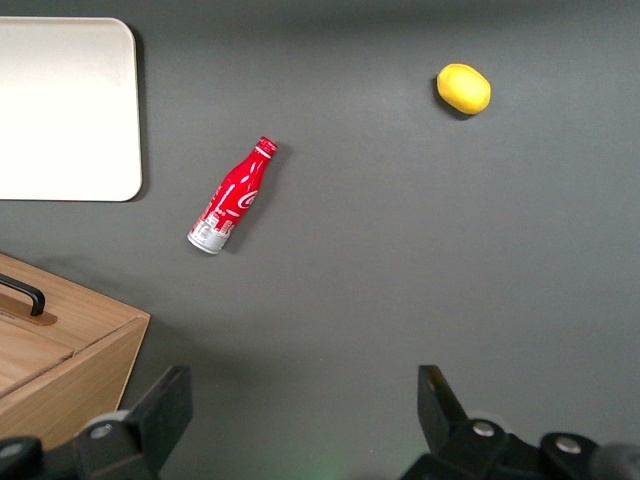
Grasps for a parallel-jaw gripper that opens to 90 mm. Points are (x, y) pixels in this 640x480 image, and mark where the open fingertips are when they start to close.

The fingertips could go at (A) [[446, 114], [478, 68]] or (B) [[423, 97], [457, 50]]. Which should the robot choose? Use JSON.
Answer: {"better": "A", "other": "slips"}

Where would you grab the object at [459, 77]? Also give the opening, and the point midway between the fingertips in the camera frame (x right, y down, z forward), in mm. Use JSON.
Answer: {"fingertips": [[449, 118], [474, 62]], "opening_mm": 87, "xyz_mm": [201, -220, 562]}

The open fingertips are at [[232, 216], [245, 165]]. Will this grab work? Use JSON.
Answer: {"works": false, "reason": "too_narrow"}

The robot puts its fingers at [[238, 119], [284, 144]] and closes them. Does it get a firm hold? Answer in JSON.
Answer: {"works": false, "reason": "off_balance"}

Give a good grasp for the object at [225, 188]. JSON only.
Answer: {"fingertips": [[217, 181], [257, 208]]}

